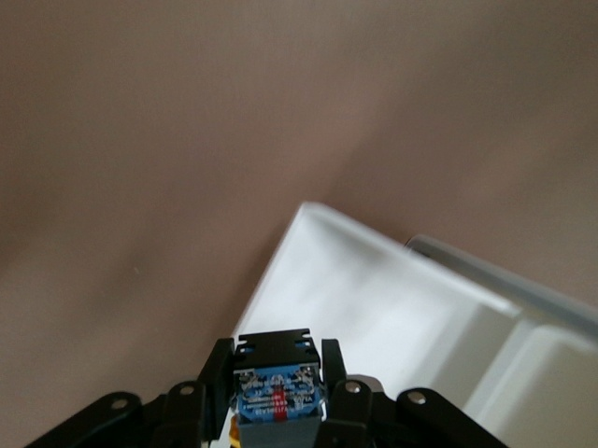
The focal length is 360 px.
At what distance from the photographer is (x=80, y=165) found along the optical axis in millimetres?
288

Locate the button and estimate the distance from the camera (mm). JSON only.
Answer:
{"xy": [277, 391], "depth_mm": 138}

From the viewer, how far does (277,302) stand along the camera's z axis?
0.816 feet

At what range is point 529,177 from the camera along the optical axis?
35.4cm

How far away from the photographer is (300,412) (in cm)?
13.7

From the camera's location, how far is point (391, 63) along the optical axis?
0.309 m

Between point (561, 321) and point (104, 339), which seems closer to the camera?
point (561, 321)

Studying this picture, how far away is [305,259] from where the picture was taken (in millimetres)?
245

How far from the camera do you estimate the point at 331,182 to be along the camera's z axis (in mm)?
324

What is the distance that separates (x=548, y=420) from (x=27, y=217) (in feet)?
1.625

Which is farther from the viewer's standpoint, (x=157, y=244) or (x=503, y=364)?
(x=157, y=244)

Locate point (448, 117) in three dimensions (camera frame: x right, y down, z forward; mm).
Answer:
(134, -99, 328)

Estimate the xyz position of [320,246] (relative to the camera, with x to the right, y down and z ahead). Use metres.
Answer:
(0.013, 0.014, 0.245)

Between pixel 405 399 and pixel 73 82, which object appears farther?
pixel 73 82

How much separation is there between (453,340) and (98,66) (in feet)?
1.128

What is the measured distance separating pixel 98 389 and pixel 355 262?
0.887 ft

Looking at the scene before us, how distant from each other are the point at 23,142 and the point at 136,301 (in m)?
0.155

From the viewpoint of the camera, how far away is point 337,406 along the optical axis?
0.106 metres
